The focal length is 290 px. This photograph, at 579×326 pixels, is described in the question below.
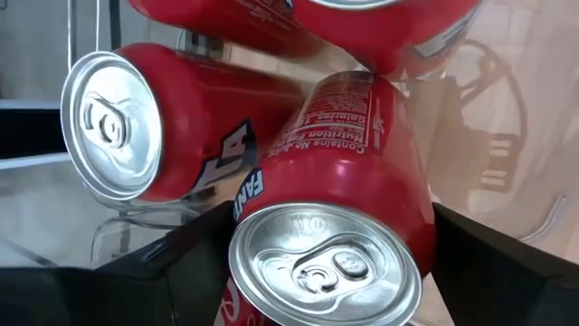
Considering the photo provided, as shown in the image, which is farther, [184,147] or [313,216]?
[184,147]

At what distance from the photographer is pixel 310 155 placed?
0.077 metres

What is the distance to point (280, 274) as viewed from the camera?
3.40 inches

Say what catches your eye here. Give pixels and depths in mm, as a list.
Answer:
- red soda can [348,181]: 72 mm

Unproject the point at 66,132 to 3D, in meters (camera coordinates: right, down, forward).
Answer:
(-0.090, -0.013, 0.116)

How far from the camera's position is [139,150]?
10.3 centimetres

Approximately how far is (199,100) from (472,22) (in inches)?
6.04

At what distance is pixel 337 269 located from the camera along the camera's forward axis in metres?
0.079

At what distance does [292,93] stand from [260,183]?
110 millimetres

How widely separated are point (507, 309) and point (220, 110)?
0.342ft

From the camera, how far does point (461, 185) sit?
0.576 feet

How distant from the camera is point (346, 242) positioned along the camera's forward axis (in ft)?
0.245

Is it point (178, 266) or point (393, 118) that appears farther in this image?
point (393, 118)

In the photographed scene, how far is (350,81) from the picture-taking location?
0.411 feet

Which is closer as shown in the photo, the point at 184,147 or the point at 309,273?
the point at 309,273

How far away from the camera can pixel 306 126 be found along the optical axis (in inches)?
3.67

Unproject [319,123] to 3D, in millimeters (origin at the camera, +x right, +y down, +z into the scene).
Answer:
(9, -13, 92)
